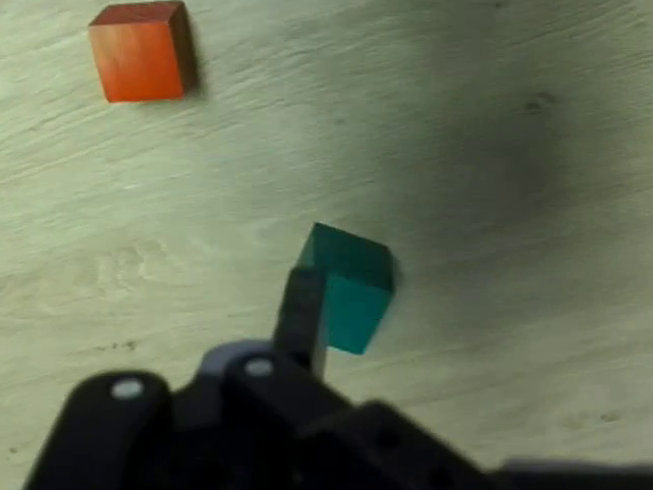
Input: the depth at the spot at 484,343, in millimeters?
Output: 504mm
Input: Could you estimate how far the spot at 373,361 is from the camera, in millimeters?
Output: 510mm
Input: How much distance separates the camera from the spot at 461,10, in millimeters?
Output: 384mm
